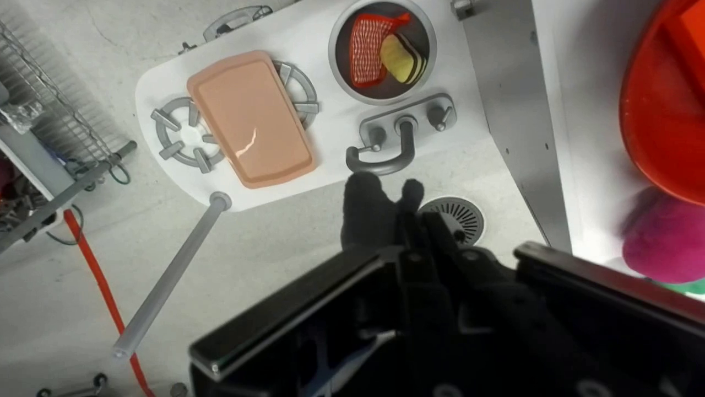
- the surface at (630, 235) distance from the surface at (212, 374): 11.7 inches
- camera proximity the sink vs the surface at (260, 296): the sink
